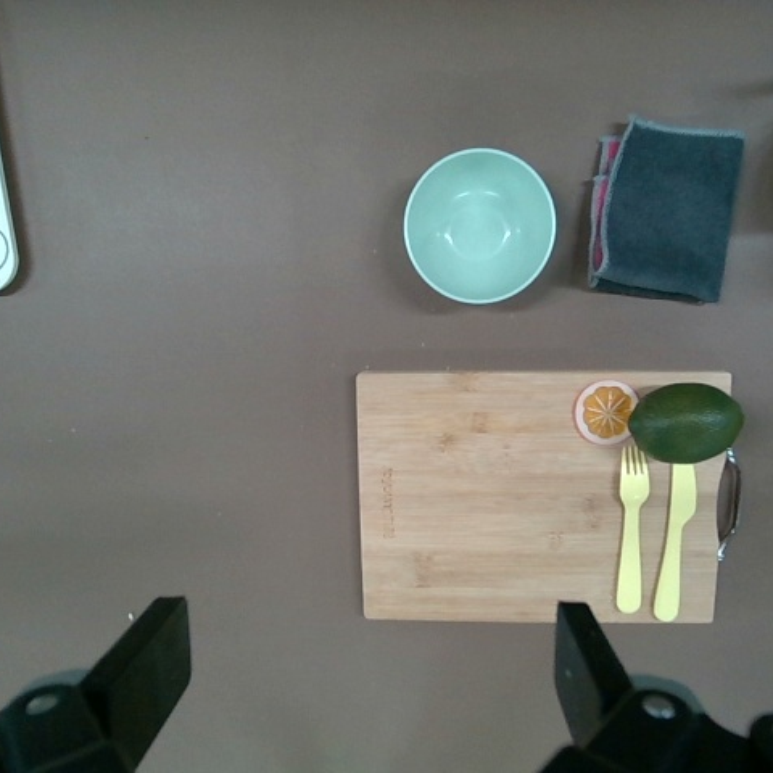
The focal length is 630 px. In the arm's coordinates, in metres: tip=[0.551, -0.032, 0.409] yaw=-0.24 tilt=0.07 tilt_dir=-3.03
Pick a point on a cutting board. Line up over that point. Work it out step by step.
Cutting board: at (496, 491)
Where the gripper would land: (433, 393)
Error right in the image ≈ 0.057 m
Error up in the image ≈ -0.091 m
Image right, in the arm's axes = (cos(yaw), sin(yaw)) = (cos(-0.24), sin(-0.24)) = (0.971, -0.238)
Image up, in the arm's axes = (-sin(yaw), cos(yaw)) = (0.238, 0.971)
Move = error right × image right + error up × image up = 0.057 × (0.971, -0.238) + (-0.091) × (0.238, 0.971) = (0.034, -0.102) m
Target = tip + move = (0.551, -0.032) + (0.034, -0.102) = (0.585, -0.134) m
Length of the move = √(0.034² + (-0.102)²) = 0.108 m
Lined up to begin with (within 0.02 m)? 0.108 ≥ 0.02, so no
